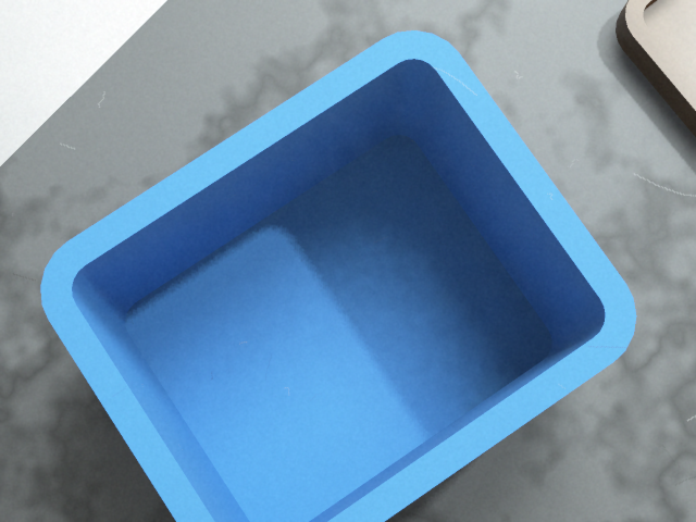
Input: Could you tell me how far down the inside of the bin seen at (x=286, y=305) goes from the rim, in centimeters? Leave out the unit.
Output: 8
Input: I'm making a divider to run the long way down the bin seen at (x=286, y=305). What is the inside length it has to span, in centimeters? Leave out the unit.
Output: 12
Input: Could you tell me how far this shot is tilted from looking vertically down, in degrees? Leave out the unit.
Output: 10
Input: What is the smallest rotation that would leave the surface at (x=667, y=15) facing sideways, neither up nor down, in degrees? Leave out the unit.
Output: 90
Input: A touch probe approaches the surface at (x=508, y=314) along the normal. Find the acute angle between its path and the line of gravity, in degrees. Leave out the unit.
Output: 0
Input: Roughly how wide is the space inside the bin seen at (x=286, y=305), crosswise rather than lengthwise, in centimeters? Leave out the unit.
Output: 10
